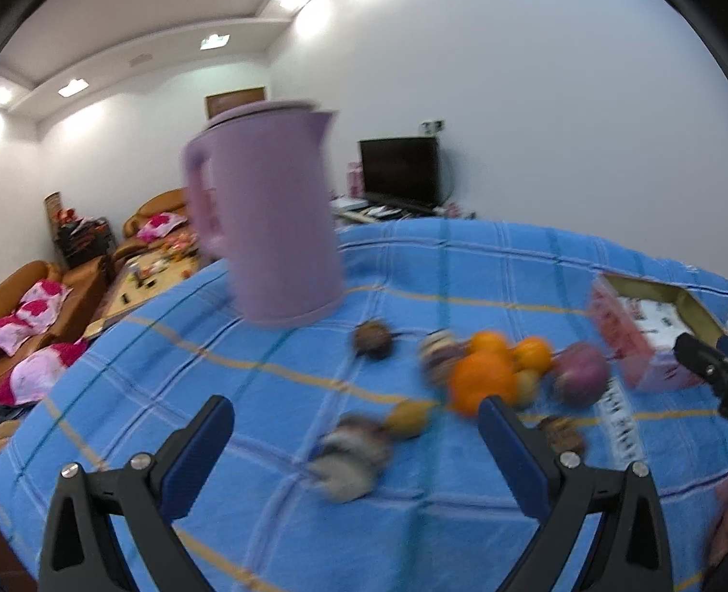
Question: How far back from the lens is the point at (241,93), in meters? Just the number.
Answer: 3.262

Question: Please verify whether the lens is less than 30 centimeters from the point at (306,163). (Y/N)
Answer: Y

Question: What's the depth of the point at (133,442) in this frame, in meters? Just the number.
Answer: 0.160

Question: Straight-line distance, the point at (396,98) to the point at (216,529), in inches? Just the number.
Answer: 91.2

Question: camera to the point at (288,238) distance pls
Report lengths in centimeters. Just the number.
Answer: 27.3

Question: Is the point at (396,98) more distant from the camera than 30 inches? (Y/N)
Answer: Y

